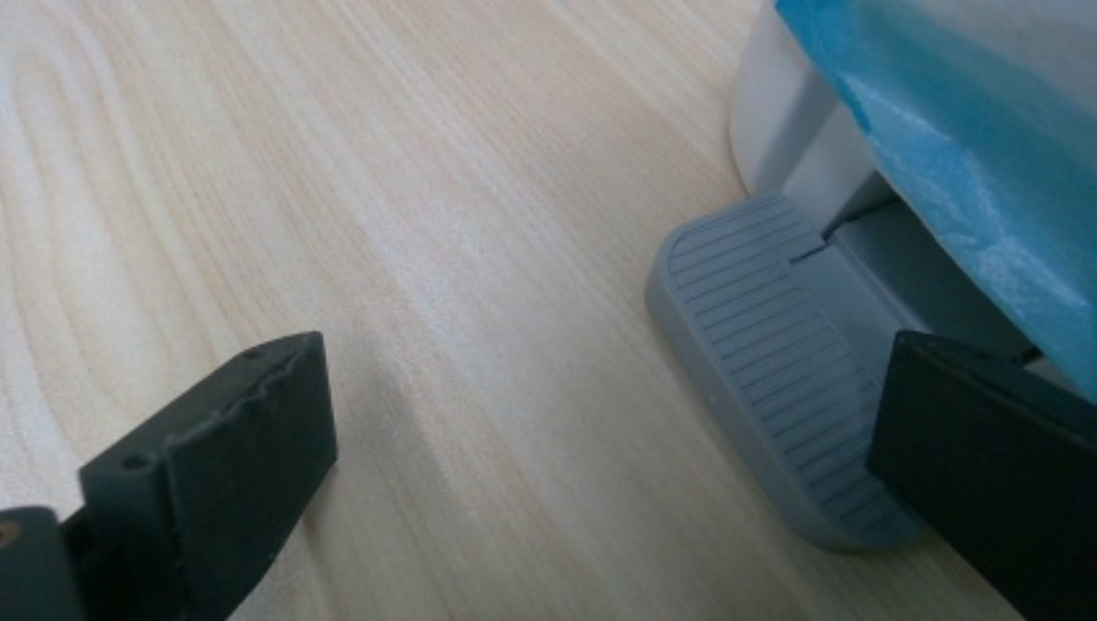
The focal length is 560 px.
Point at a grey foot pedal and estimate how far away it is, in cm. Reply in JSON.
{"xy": [759, 296], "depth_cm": 10.7}
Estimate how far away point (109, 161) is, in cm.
12.3
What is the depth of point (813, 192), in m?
0.110
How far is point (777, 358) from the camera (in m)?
0.102
